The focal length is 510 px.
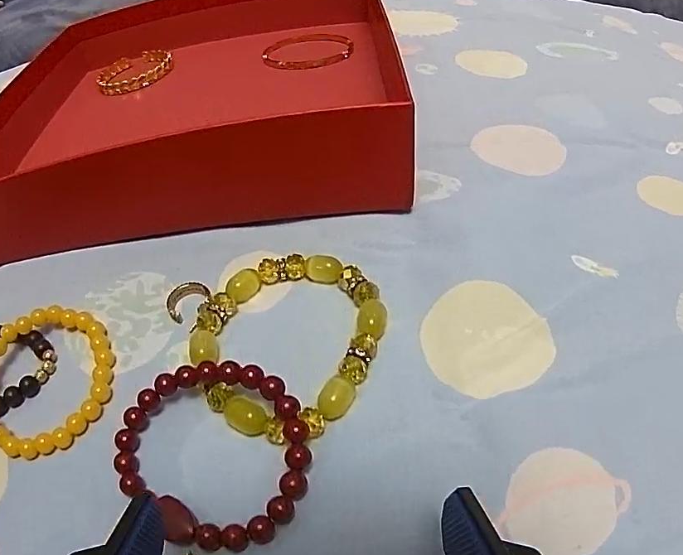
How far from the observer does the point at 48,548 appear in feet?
0.42

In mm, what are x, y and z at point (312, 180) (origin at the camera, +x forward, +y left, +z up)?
(198, 11, 38)

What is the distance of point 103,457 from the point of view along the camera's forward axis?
5.87 inches

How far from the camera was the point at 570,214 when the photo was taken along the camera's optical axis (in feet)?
0.68

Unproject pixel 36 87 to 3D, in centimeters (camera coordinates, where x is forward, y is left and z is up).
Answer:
(30.7, 21.2, 14.8)

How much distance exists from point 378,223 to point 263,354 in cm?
7.4

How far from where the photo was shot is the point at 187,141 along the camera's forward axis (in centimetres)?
18.1

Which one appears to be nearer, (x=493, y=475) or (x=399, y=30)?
(x=493, y=475)

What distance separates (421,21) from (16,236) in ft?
1.07

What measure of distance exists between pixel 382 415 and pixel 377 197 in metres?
0.09

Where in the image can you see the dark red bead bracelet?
(210, 455)

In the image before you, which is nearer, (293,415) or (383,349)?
(293,415)

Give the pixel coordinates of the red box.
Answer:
[169, 165]

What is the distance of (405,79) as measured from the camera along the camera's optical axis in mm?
188

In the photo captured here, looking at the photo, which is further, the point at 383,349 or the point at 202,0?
the point at 202,0

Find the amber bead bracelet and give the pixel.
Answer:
(76,424)

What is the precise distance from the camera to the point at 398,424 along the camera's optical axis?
5.91 inches

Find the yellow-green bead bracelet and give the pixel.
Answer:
(358, 330)

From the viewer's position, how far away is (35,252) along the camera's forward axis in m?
0.22

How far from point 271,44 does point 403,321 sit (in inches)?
10.68

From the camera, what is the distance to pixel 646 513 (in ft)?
0.40
